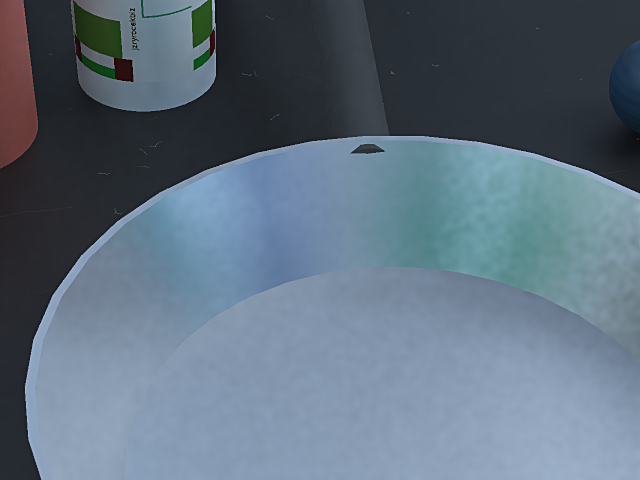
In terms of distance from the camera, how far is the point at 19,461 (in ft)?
1.536

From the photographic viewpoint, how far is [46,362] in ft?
1.455

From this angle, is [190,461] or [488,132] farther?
[488,132]

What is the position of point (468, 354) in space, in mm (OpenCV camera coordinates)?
(52, 40, 506)

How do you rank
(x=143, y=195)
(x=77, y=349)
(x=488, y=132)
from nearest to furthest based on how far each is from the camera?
1. (x=77, y=349)
2. (x=143, y=195)
3. (x=488, y=132)

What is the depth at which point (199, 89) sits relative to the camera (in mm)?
631

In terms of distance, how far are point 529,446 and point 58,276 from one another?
7.34 inches

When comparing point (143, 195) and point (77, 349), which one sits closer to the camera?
point (77, 349)

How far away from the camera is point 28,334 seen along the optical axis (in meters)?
0.514

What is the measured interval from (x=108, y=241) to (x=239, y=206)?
0.057 metres

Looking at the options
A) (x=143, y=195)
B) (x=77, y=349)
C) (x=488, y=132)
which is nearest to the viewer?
(x=77, y=349)

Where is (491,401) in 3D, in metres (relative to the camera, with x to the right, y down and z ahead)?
(0.058, 0.055, 0.489)

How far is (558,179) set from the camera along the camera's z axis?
524 mm

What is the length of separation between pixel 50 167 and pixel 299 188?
11.9 centimetres

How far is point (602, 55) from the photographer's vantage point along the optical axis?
0.667m

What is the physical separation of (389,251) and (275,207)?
1.85 inches

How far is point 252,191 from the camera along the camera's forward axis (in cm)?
52.3

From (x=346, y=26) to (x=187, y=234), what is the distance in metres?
0.119

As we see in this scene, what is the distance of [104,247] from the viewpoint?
1.587 ft

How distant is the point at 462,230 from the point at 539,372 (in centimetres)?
6.6

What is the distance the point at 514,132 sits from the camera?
0.618 metres

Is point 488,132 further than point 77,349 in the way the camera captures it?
Yes

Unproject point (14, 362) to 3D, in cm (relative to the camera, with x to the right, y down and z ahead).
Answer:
(-10.6, 4.3, 50.3)
